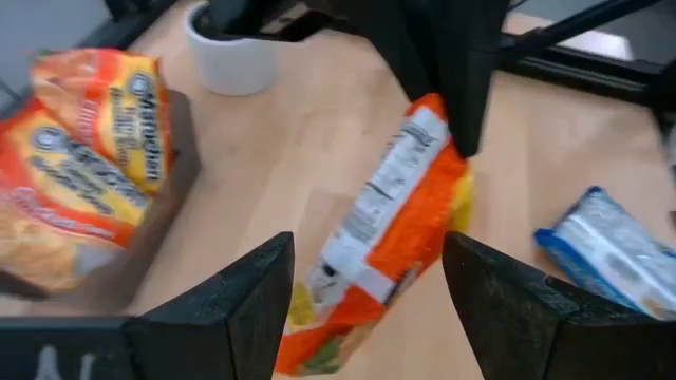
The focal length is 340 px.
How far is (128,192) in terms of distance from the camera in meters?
0.296

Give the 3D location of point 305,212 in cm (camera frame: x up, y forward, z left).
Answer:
(-1.9, 34.8, 3.5)

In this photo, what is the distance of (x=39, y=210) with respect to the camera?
25.8 cm

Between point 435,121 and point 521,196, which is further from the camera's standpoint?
point 521,196

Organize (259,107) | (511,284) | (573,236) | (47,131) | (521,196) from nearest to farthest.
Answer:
1. (511,284)
2. (47,131)
3. (573,236)
4. (521,196)
5. (259,107)

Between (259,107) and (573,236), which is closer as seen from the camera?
(573,236)

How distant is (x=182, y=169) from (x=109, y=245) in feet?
0.288

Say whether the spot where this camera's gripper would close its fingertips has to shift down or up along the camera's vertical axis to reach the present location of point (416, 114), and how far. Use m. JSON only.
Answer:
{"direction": "up", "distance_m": 0.046}

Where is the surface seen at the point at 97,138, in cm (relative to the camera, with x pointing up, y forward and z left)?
(4.8, 29.5, 21.1)

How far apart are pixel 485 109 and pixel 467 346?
0.244 metres

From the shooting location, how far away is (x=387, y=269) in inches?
4.26

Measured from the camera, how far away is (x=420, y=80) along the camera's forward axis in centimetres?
11.5

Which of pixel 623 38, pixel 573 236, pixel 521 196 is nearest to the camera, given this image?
pixel 573 236

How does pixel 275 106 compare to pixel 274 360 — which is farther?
pixel 275 106

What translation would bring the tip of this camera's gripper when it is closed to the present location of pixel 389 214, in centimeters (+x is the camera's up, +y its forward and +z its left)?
(1.2, 0.2, -0.6)

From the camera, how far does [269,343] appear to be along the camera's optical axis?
0.082m

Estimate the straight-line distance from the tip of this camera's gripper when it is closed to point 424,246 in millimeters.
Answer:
17

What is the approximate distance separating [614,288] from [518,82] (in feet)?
1.027

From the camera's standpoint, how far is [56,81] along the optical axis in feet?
0.931

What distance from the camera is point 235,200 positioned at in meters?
0.348

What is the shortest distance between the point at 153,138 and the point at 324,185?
0.551ft

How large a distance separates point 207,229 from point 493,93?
41.3 centimetres

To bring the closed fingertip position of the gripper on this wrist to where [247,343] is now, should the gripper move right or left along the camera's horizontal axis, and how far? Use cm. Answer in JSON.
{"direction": "left", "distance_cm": 2.8}

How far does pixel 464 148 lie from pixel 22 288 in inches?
12.38

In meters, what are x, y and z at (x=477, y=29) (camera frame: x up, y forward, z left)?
(0.050, 0.104, -0.042)

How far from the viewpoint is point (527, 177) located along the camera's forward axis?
1.310 feet

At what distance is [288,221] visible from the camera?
0.341 metres
